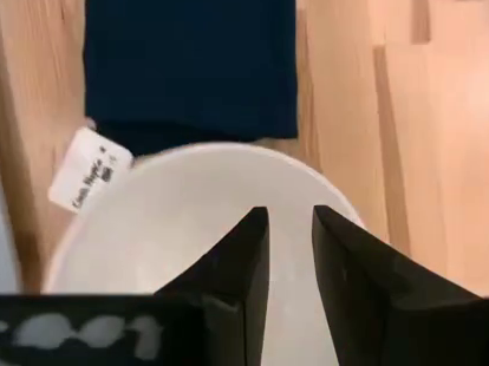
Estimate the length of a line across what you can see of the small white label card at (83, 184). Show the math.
True size ≈ 4.7 cm
Edges: (70, 210), (108, 139)
Size in the image = sqrt((108 - 70)^2 + (210 - 139)^2) = 81 px
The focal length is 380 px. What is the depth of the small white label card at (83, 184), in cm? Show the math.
Depth = focal length * true size / size in the image = 380 * 4.7 / 81 = 22.0 cm
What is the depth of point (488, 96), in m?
0.27
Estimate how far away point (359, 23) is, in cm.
24.9
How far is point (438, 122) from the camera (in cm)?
26.6
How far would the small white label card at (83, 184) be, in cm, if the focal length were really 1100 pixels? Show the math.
Depth = focal length * true size / size in the image = 1100 * 4.7 / 81 = 63.8 cm
